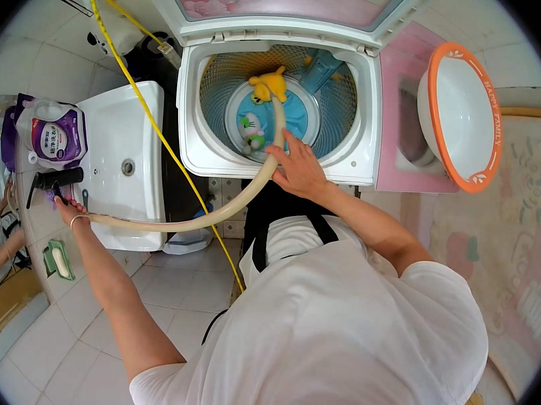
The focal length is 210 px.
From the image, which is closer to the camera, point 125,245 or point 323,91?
point 125,245

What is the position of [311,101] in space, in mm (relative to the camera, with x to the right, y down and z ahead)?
(192, -470, 874)

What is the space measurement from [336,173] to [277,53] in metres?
0.50

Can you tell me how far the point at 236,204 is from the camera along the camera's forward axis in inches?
16.25

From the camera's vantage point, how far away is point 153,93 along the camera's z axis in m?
0.43

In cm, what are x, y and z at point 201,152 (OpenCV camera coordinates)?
(-14.9, -11.2, 43.0)

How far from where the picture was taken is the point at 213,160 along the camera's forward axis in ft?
1.45

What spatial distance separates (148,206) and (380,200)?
141.9cm

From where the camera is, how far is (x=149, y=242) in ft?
1.66

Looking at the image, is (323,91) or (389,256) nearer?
(389,256)

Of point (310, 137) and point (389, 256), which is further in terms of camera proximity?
point (310, 137)

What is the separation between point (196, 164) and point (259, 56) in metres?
0.51

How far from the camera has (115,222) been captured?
0.45 metres

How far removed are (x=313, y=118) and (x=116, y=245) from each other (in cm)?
94.4

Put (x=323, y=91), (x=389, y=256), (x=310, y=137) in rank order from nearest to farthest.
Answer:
(x=389, y=256), (x=323, y=91), (x=310, y=137)

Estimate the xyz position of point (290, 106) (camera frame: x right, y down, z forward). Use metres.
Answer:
(0.090, -0.432, 0.856)

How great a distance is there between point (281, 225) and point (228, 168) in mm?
179

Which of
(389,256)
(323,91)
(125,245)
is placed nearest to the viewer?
(389,256)

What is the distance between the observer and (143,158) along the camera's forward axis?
47.0cm

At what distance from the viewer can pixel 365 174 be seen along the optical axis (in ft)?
1.48

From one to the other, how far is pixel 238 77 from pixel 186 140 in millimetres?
499

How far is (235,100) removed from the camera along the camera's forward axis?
0.87 metres

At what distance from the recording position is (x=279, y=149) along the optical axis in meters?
0.39
